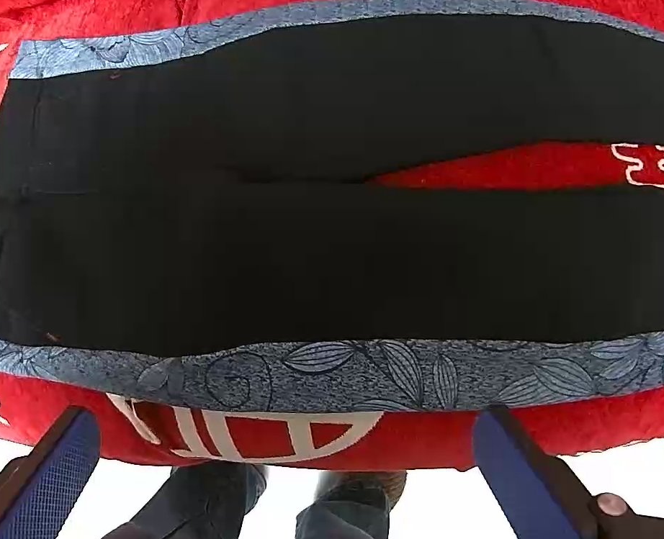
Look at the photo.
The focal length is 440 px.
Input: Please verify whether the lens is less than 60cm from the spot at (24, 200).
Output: yep
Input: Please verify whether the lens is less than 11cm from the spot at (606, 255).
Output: nope
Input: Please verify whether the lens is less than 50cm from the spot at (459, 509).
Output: nope
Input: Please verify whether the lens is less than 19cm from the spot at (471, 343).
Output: nope
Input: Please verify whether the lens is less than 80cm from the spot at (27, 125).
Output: yep
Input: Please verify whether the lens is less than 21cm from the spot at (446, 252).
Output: nope
